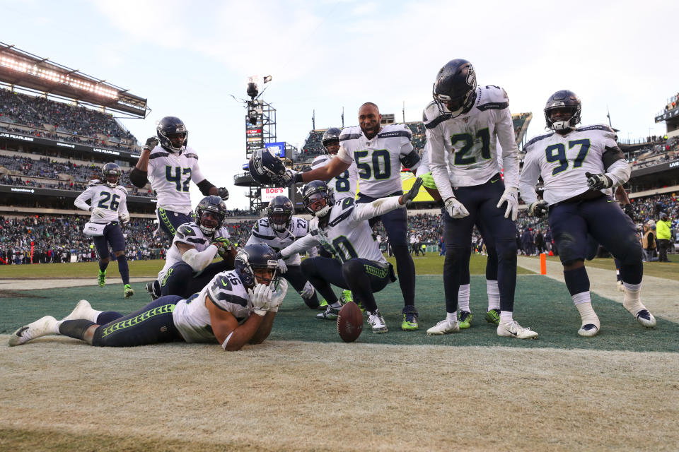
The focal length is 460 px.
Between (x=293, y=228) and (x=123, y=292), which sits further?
(x=123, y=292)

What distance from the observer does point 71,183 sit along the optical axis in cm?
4691

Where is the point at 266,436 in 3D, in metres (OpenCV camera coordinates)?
(-0.27, 0.77, 1.69)

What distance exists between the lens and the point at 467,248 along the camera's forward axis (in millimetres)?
4219

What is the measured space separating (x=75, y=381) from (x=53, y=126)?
54524 mm

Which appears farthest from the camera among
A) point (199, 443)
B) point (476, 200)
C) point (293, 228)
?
point (293, 228)

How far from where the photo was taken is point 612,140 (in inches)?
169

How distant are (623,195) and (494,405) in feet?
13.8

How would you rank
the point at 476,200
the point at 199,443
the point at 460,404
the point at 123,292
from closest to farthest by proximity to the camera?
1. the point at 199,443
2. the point at 460,404
3. the point at 476,200
4. the point at 123,292

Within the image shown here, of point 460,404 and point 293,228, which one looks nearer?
point 460,404

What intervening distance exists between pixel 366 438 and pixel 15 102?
57010mm

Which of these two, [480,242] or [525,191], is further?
[480,242]

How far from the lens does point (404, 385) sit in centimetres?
231

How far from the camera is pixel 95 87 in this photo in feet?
162

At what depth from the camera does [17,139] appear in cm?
4356

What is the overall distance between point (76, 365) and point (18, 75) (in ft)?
169

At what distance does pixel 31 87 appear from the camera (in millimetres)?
46531

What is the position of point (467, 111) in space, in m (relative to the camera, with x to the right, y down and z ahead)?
(1.12, -0.99, 4.02)

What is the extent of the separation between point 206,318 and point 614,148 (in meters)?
3.88

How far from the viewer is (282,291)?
3441mm

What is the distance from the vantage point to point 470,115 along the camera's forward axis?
13.2ft

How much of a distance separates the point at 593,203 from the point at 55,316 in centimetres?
600

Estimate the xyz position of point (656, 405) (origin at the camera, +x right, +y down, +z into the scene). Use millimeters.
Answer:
(1351, 764, 1967)
